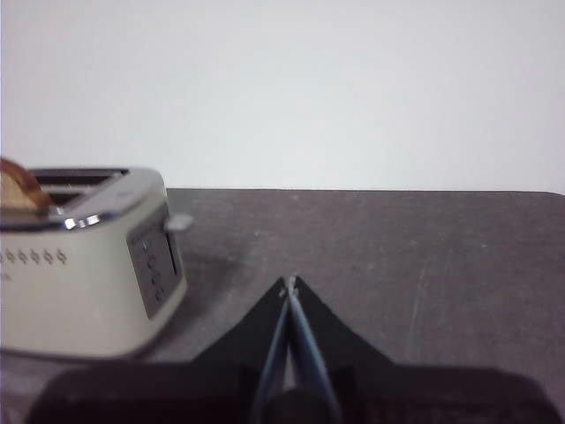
What distance along the pointing axis separates the jaws from the toaster?
Answer:
~8.7 inches.
How far must you still advance to be level with the bread?
Answer:
~10.0 inches.
Left or right of the gripper: the bread?
Answer:
Left.
Does the toaster lie on the left-hand or right-hand side of the gripper?
Answer:
Left.
